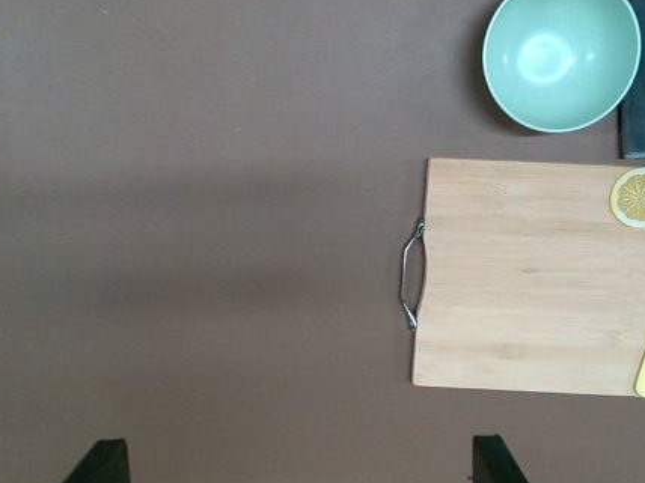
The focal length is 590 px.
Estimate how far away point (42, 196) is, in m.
0.582
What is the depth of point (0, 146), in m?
0.572
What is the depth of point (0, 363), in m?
0.622
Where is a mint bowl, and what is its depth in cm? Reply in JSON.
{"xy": [562, 50], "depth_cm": 53.1}
